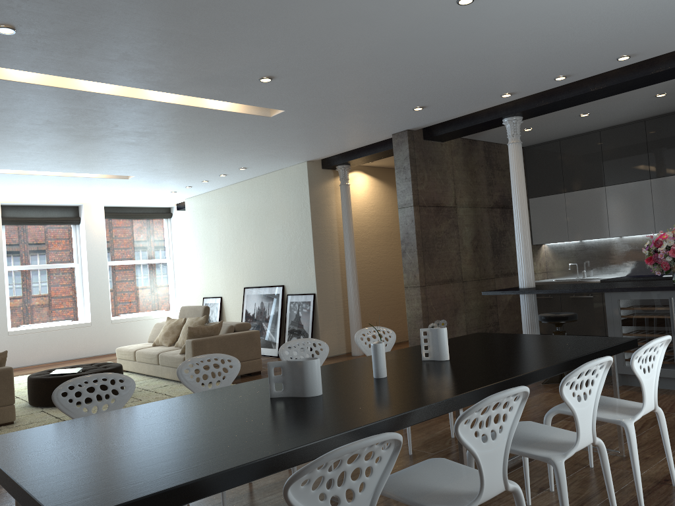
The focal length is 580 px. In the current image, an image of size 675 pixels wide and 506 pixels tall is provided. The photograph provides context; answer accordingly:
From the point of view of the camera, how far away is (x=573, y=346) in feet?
11.5

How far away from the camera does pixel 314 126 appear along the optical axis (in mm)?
6833

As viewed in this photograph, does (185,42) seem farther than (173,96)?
No

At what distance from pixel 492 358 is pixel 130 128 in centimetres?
473

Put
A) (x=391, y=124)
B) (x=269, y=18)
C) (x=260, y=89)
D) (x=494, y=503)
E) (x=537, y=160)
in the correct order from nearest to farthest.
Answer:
(x=494, y=503), (x=269, y=18), (x=260, y=89), (x=391, y=124), (x=537, y=160)

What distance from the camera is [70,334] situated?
11177mm

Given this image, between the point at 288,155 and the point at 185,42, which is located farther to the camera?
the point at 288,155

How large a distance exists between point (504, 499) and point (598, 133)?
6509 millimetres

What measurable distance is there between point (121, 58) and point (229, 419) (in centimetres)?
315

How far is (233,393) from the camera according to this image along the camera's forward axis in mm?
2886

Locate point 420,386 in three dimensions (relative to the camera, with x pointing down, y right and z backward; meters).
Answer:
(0.62, 0.38, -2.70)

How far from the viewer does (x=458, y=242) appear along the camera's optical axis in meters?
7.83

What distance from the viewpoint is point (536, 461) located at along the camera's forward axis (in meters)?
3.68

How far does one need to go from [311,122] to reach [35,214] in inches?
283

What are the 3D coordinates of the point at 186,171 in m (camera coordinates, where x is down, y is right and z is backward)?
(-1.25, -2.32, -8.96)

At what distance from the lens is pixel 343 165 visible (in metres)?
8.87

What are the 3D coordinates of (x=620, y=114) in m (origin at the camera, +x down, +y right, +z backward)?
(-1.76, 3.58, -7.40)

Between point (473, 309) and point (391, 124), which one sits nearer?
point (391, 124)

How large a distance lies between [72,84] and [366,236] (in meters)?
5.50

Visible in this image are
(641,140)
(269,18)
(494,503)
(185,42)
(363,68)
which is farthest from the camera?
(641,140)

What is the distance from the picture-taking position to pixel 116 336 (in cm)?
1174

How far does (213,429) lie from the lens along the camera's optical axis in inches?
86.6

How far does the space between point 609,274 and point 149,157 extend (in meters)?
6.71
